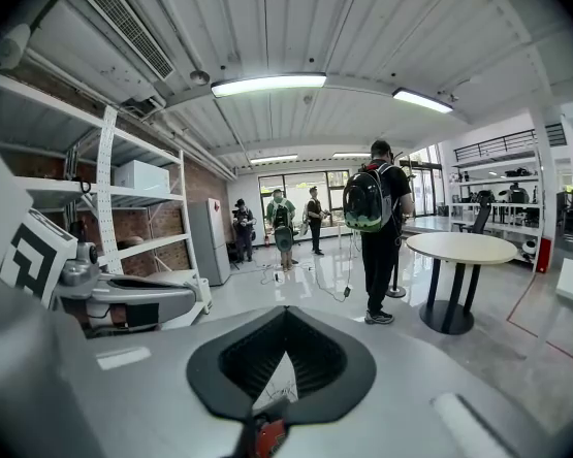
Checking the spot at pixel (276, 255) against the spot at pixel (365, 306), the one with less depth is the spot at pixel (365, 306).
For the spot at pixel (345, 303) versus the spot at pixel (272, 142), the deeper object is the spot at pixel (272, 142).
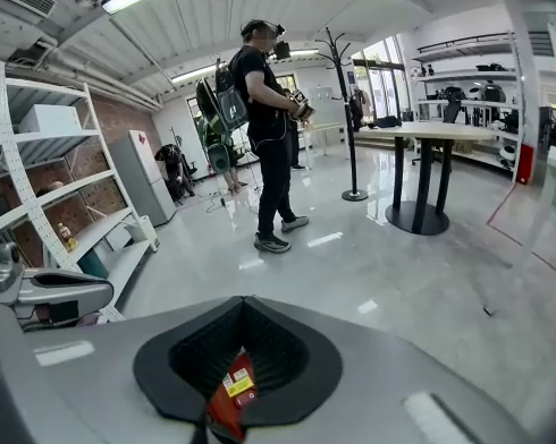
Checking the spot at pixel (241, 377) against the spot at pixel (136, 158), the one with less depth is the spot at pixel (241, 377).
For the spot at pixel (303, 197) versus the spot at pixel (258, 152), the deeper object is the spot at pixel (303, 197).
